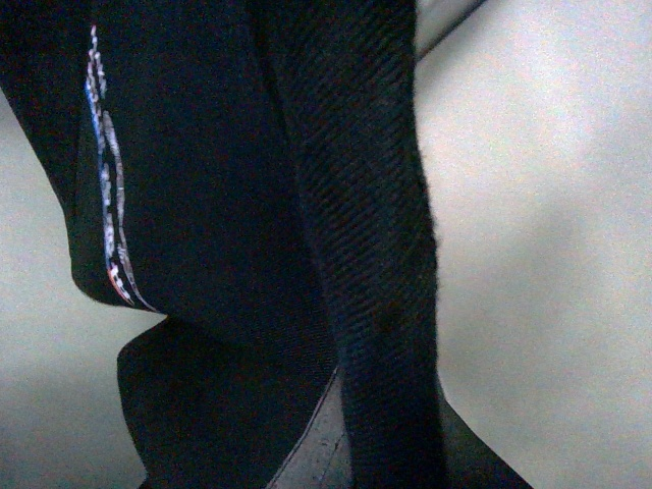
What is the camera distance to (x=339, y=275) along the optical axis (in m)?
0.07

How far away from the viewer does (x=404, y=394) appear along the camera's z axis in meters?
0.07

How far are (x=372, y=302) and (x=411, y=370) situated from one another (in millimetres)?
13

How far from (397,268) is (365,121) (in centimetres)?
2.3

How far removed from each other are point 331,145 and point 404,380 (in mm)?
39

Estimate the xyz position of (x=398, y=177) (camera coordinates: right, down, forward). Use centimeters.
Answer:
(1.1, -1.1, 6.2)

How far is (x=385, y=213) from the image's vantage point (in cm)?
6.2

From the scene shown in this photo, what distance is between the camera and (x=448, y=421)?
0.07 m

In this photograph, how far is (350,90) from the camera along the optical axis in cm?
6.0

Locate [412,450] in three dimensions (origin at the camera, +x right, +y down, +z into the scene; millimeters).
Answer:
(14, 34, 67)

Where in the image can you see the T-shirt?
[256, 204]

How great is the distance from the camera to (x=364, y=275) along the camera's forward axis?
0.06m

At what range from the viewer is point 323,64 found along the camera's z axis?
61 millimetres

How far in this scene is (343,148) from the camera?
6.2 centimetres
